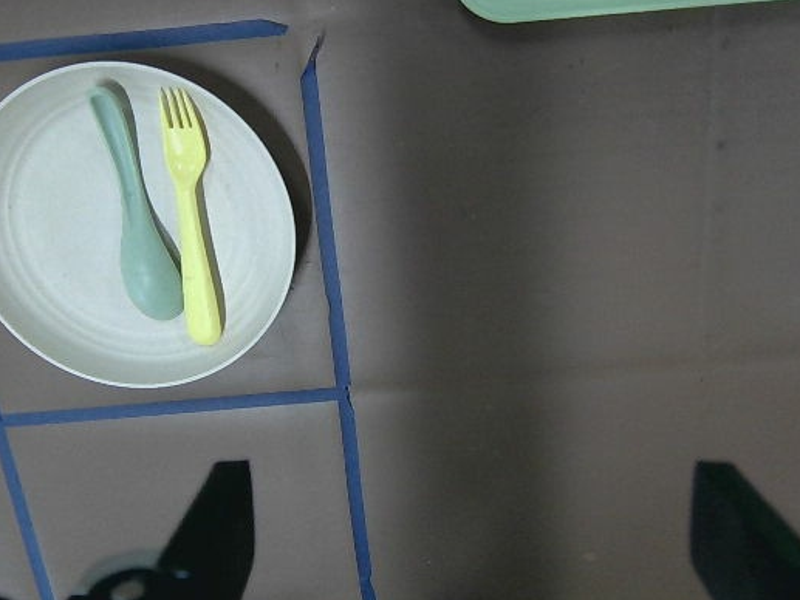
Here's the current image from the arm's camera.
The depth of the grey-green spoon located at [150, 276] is 455 mm.
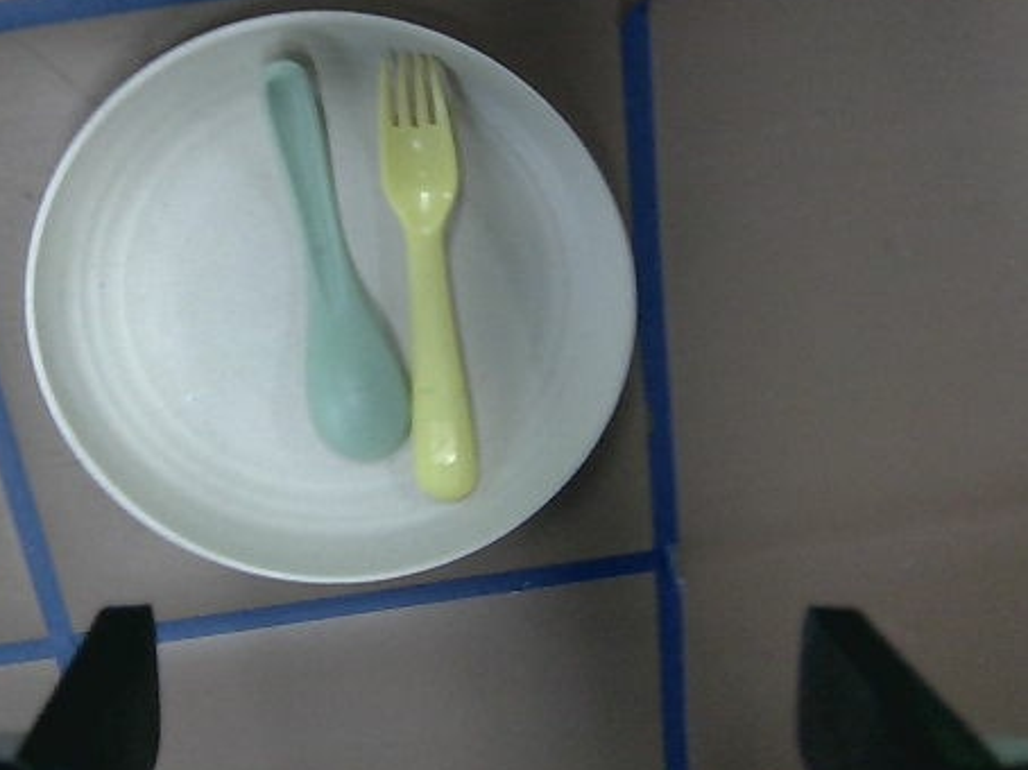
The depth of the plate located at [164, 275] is 365 mm.
